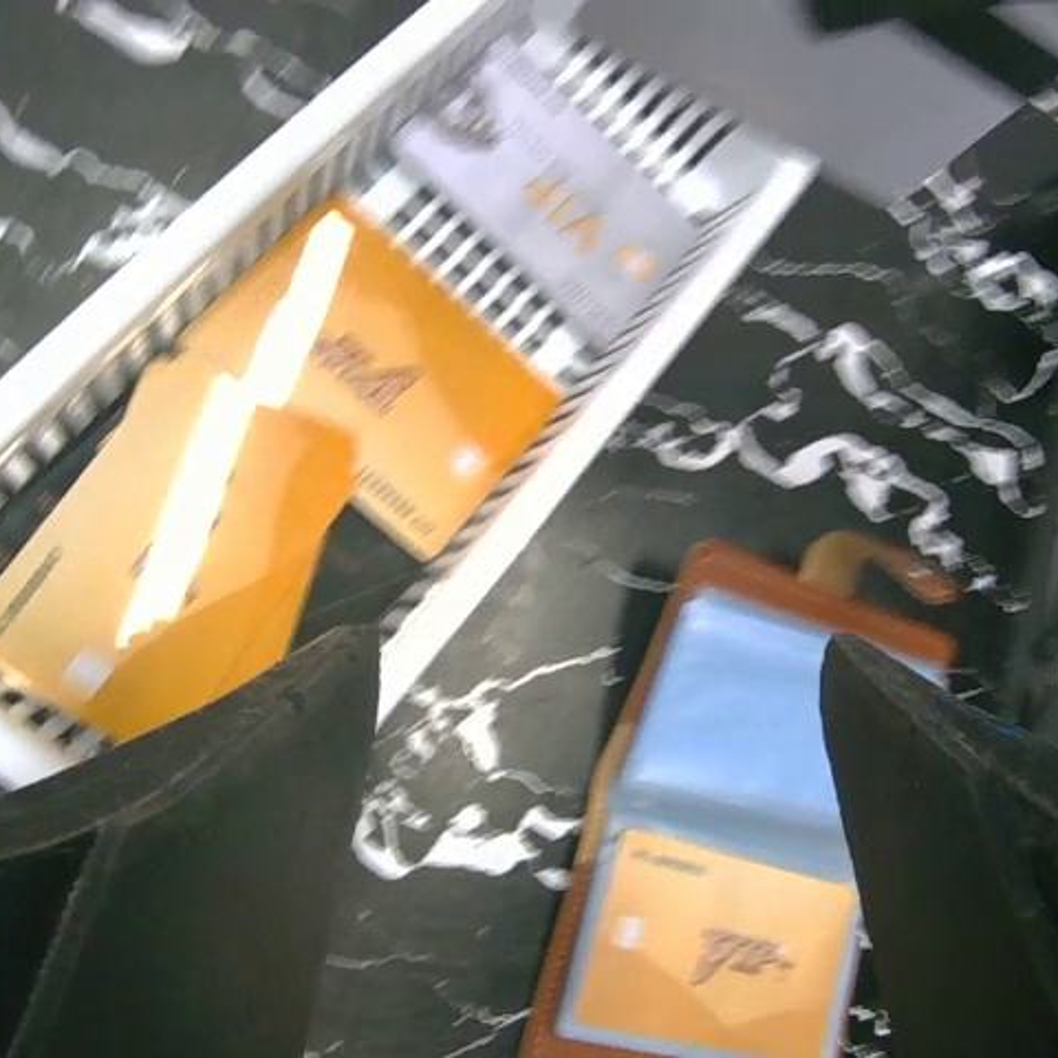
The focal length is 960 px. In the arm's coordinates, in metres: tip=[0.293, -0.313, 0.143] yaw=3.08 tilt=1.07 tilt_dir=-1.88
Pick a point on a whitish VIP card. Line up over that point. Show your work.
Whitish VIP card: pixel (505, 148)
Spot straight below the gripper: (448, 659)
Error right in the picture ≈ 0.021 m
Error up in the picture ≈ 0.152 m
Picture right, in the arm's axes = (cos(yaw), sin(yaw)) = (cos(3.08), sin(3.08)) = (-0.998, 0.062)
Picture up, in the arm's axes = (-sin(yaw), cos(yaw)) = (-0.062, -0.998)
Move = error right · picture right + error up · picture up = 0.021 · (-0.998, 0.062) + 0.152 · (-0.062, -0.998) = (-0.030, -0.150) m
New position = tip + move = (0.293, -0.313) + (-0.030, -0.150) = (0.263, -0.463) m
Length of the move = √((-0.030)² + (-0.150)²) = 0.153 m
Lined up before the move (within 0.02 m)? 0.153 ≥ 0.02, so no
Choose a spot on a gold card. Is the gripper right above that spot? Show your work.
Gold card: pixel (713, 970)
Spot straight below the gripper: (448, 659)
Error right in the picture ≈ 0.090 m
Error up in the picture ≈ -0.090 m
Picture right, in the arm's axes = (cos(yaw), sin(yaw)) = (cos(3.08), sin(3.08)) = (-0.998, 0.062)
Picture up, in the arm's axes = (-sin(yaw), cos(yaw)) = (-0.062, -0.998)
Move = error right · picture right + error up · picture up = 0.090 · (-0.998, 0.062) + (-0.090) · (-0.062, -0.998) = (-0.084, 0.095) m
New position = tip + move = (0.293, -0.313) + (-0.084, 0.095) = (0.209, -0.218) m
Length of the move = √((-0.084)² + 0.095²) = 0.127 m
Lined up (within 0.02 m)? 0.127 ≥ 0.02, so no
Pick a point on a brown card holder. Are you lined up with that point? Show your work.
Brown card holder: pixel (810, 594)
Spot straight below the gripper: (448, 659)
Error right in the picture ≈ 0.115 m
Error up in the picture ≈ 0.021 m
Picture right, in the arm's axes = (cos(yaw), sin(yaw)) = (cos(3.08), sin(3.08)) = (-0.998, 0.062)
Picture up, in the arm's axes = (-sin(yaw), cos(yaw)) = (-0.062, -0.998)
Move = error right · picture right + error up · picture up = 0.115 · (-0.998, 0.062) + 0.021 · (-0.062, -0.998) = (-0.116, -0.014) m
New position = tip + move = (0.293, -0.313) + (-0.116, -0.014) = (0.177, -0.327) m
Length of the move = √((-0.116)² + (-0.014)²) = 0.117 m
Lined up (within 0.02 m)? 0.117 ≥ 0.02, so no
